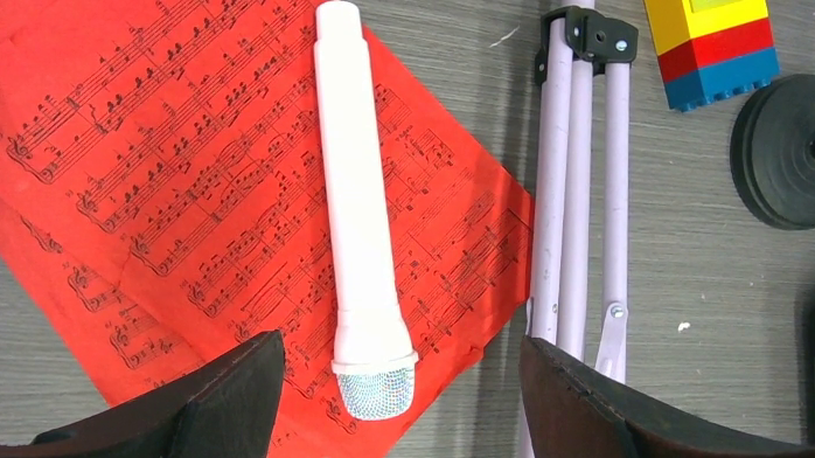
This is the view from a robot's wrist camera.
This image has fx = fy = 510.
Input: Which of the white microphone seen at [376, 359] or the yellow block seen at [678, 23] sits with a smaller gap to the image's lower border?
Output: The white microphone
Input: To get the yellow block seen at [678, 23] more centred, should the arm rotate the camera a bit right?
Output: Yes
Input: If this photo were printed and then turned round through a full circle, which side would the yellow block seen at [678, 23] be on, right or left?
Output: Right
